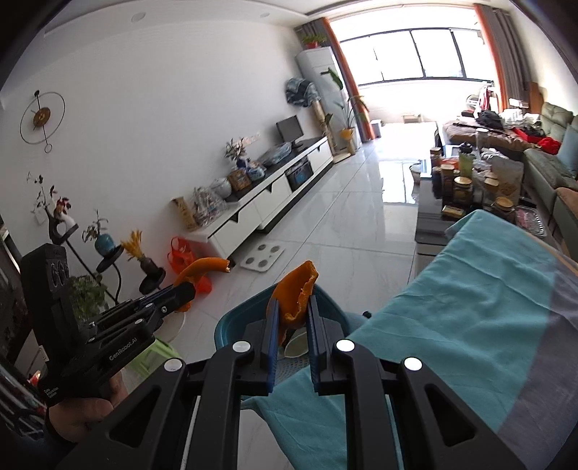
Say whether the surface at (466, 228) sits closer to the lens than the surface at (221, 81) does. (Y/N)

Y

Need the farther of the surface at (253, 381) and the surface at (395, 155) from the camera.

surface at (395, 155)

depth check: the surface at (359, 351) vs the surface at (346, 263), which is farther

surface at (346, 263)

